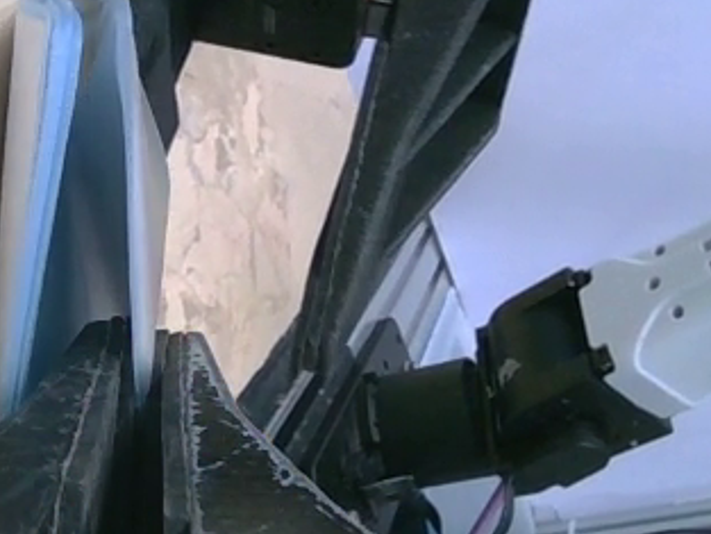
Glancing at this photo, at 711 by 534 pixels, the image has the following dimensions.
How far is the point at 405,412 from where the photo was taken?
1.733 feet

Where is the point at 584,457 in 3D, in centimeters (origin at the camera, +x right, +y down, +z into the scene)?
(10.5, 8.8, 48.8)

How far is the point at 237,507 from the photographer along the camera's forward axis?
8.1cm

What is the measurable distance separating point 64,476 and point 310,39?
0.155 metres

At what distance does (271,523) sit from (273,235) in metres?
0.453

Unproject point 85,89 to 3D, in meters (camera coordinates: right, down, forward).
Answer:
(-0.033, -0.022, 0.115)

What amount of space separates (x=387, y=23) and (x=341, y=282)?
1.90 inches

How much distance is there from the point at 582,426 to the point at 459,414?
61mm

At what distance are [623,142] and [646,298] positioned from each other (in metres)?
0.327

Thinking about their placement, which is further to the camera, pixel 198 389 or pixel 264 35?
pixel 264 35

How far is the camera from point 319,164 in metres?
0.623

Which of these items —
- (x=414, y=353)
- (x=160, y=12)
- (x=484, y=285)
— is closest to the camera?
(x=160, y=12)

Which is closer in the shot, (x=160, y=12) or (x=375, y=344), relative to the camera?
(x=160, y=12)

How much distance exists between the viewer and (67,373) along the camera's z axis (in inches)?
4.48

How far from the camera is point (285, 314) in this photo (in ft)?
1.687

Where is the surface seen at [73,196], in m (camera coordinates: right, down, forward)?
(-0.034, -0.008, 0.115)

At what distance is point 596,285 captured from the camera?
0.488 m

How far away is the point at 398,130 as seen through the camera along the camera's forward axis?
0.172 metres

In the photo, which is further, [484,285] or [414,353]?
[484,285]

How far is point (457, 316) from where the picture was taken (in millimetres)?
826

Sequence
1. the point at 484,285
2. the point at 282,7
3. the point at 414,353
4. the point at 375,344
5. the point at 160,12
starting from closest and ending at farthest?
the point at 160,12, the point at 282,7, the point at 375,344, the point at 414,353, the point at 484,285

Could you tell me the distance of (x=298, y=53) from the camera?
22.5cm

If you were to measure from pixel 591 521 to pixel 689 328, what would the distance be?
459 millimetres
